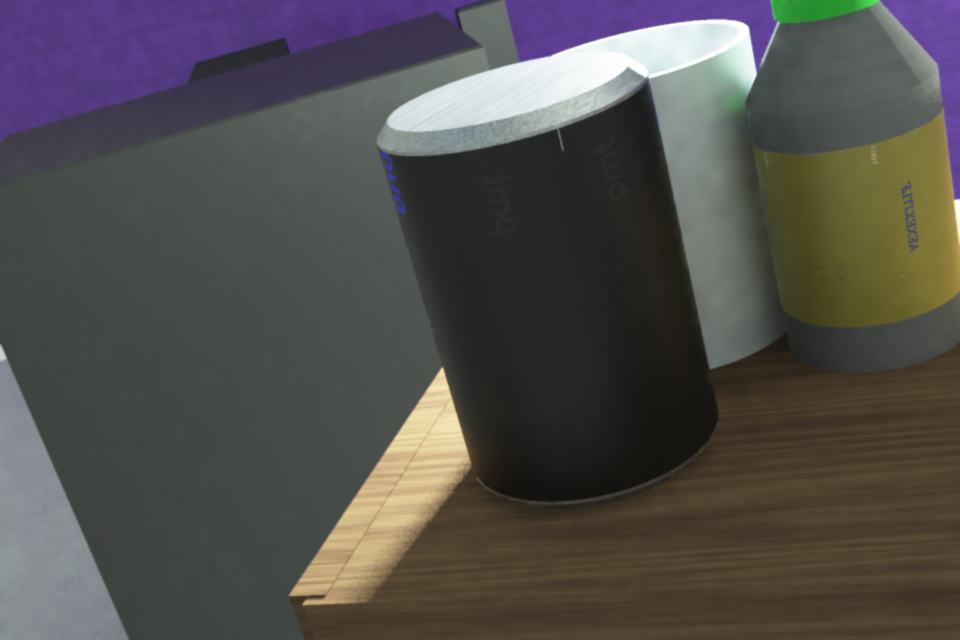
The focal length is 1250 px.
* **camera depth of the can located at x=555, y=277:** 31 cm
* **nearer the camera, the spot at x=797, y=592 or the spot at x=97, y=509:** The spot at x=797, y=592
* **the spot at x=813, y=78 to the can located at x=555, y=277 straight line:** 10 cm
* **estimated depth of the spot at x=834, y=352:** 37 cm
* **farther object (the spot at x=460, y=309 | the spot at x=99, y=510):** The spot at x=99, y=510
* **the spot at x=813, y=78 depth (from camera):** 34 cm
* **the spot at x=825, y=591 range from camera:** 29 cm
